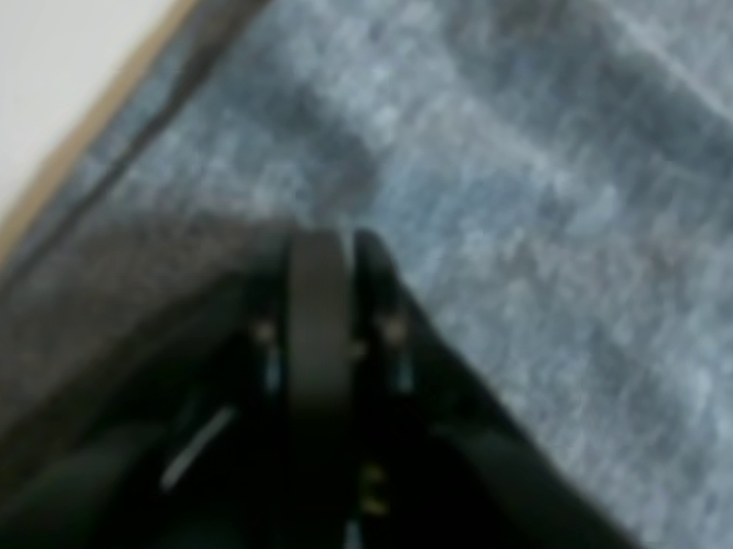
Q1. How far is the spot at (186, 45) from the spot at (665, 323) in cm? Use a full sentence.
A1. The distance separating the spot at (186, 45) and the spot at (665, 323) is roughly 8.4 centimeters.

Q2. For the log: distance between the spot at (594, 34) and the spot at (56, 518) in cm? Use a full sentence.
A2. The spot at (594, 34) and the spot at (56, 518) sit about 10.8 centimeters from each other.

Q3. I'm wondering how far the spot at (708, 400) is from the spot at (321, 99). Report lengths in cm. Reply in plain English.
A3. Straight-line distance, the spot at (321, 99) to the spot at (708, 400): 7.3 centimeters.

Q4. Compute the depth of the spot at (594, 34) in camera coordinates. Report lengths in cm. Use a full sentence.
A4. The z-distance from the camera to the spot at (594, 34) is 13.2 centimeters.

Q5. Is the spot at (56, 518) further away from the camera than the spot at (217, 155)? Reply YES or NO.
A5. NO.

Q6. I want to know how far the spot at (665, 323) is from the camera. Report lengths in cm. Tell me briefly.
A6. The depth at the spot at (665, 323) is 12.3 centimeters.

